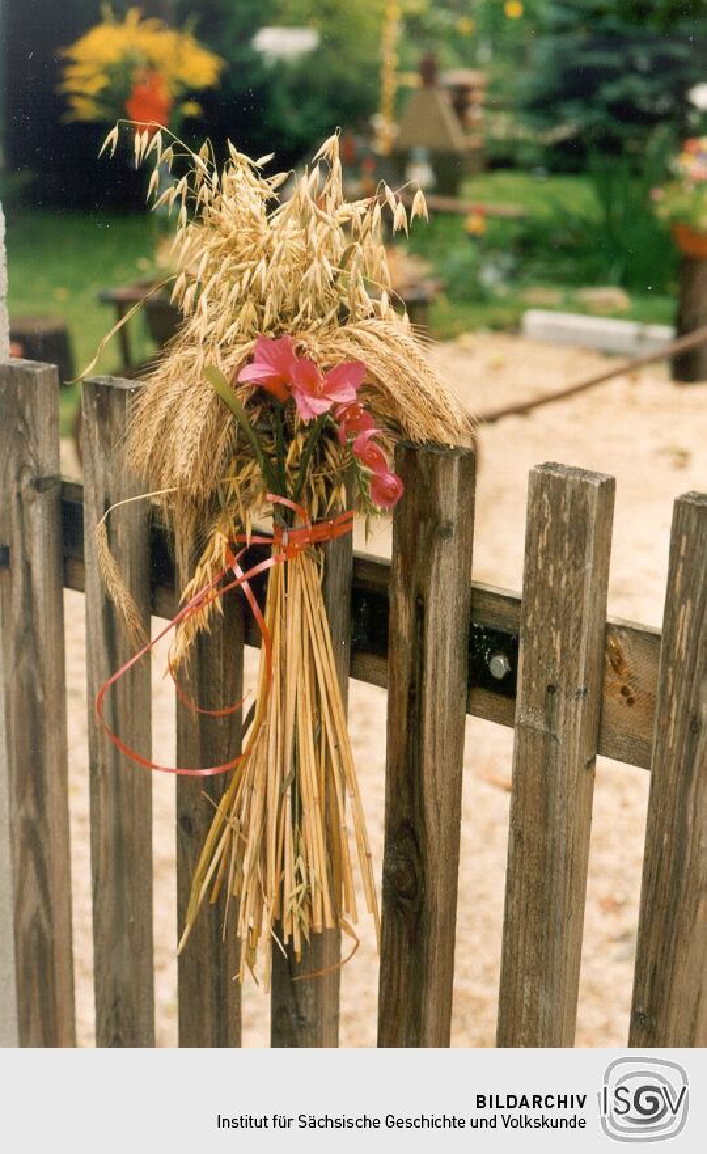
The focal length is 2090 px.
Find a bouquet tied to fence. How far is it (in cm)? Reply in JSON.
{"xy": [288, 463], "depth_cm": 161.3}
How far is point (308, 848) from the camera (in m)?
1.708
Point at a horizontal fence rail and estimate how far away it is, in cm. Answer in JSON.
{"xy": [486, 638], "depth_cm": 169.4}
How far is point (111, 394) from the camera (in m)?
1.812
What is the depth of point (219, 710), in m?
1.845
